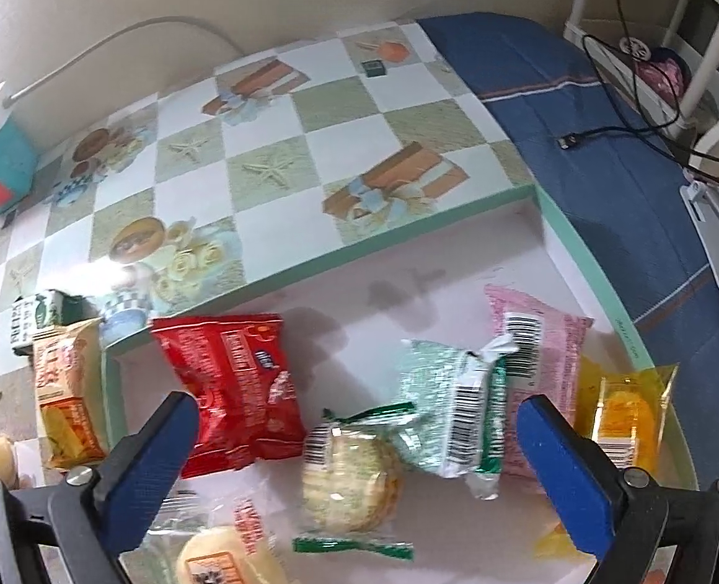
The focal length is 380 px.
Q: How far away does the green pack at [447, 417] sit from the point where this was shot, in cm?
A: About 15.3 cm.
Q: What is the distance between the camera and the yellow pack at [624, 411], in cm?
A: The depth is 14.7 cm.
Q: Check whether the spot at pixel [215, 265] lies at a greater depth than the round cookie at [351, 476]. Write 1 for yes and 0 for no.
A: 1
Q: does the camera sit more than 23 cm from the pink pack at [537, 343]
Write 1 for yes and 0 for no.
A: 0
